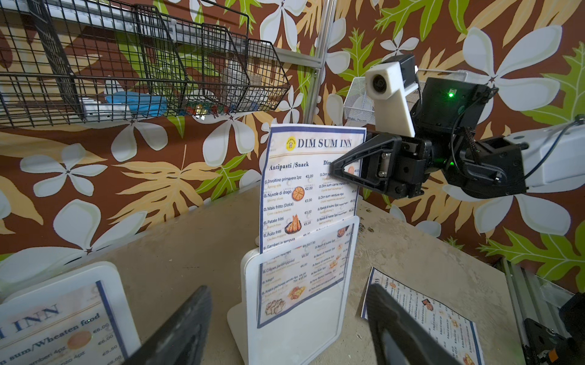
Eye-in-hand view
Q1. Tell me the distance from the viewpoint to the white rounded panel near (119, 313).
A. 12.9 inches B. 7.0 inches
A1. B

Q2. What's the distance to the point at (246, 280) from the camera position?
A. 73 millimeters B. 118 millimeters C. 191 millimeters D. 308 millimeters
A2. C

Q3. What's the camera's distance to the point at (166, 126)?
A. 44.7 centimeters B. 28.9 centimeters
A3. A

